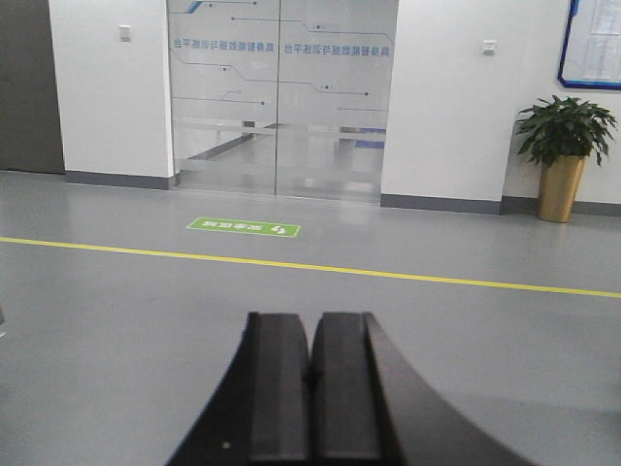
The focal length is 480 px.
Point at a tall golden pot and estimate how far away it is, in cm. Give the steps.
Position in the image: (559, 182)
Edges: (554, 222), (565, 157)
Span in pixels = √((565 - 554)² + (222 - 157)²) = 66 px
Real span ≈ 50.8 cm
Depth = focal length · real span / span in pixels = 480 · 50.8 / 66 = 369.5 cm
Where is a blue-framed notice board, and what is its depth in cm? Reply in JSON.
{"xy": [592, 49], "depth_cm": 366.3}
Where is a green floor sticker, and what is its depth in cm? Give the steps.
Position in the image: (210, 223)
Edges: (192, 222), (298, 231)
Span in pixels = √((298 - 192)² + (231 - 222)²) = 106 px
Real span ≈ 75.0 cm
Depth = focal length · real span / span in pixels = 480 · 75.0 / 106 = 339.6 cm
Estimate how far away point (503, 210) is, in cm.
395.9
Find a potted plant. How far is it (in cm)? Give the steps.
Position in the image: (566, 130)
Edges: (539, 217), (574, 97)
Span in pixels = √((574 - 539)² + (217 - 97)²) = 125 px
Real span ≈ 93.3 cm
Depth = focal length · real span / span in pixels = 480 · 93.3 / 125 = 358.3 cm
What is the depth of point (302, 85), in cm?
388.1
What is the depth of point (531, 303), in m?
2.328
